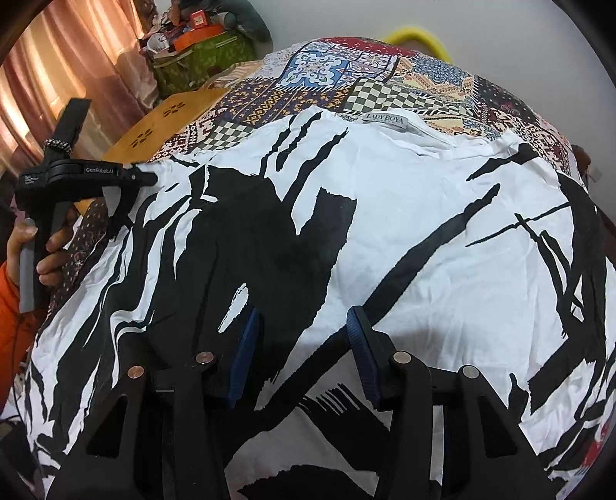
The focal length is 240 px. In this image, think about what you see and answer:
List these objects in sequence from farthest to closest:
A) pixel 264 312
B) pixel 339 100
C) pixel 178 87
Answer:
pixel 178 87 > pixel 339 100 > pixel 264 312

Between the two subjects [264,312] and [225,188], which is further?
[225,188]

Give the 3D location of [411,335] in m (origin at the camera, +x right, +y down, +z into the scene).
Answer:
(0.049, 0.036, 0.093)

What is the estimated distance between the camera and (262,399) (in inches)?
3.84

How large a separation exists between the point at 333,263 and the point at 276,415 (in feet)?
0.268

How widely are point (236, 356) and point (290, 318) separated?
0.042 m

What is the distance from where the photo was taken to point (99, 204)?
0.260 meters

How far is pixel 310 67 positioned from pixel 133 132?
1.884 ft

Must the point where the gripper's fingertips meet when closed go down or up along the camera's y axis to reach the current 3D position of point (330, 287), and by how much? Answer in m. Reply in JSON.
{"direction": "up", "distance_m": 0.021}

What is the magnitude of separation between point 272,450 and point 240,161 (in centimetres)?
22.5

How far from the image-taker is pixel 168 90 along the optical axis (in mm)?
1155

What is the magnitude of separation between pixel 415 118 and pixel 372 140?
0.206ft

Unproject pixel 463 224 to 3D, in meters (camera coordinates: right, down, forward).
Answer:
(0.097, -0.019, 0.117)

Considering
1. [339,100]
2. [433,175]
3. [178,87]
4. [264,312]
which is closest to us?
[264,312]

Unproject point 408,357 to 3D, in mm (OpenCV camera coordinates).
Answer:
(39, 37, 74)

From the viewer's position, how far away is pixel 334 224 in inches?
5.27

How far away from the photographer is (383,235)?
0.123 metres

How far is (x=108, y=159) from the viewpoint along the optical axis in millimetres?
498

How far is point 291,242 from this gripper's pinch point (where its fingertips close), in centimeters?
4.5

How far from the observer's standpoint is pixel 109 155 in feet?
1.672

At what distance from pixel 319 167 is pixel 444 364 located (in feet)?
0.474

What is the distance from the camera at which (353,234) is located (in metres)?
0.127

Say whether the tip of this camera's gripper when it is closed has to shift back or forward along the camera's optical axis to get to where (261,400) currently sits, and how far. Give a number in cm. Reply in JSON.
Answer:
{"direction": "back", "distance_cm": 3.2}

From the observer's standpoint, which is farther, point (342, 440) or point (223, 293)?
point (223, 293)

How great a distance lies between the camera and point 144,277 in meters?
0.159

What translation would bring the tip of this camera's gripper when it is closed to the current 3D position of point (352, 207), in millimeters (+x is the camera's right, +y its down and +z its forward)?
(29, -65, 8)

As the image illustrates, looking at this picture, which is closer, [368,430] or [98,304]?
[368,430]
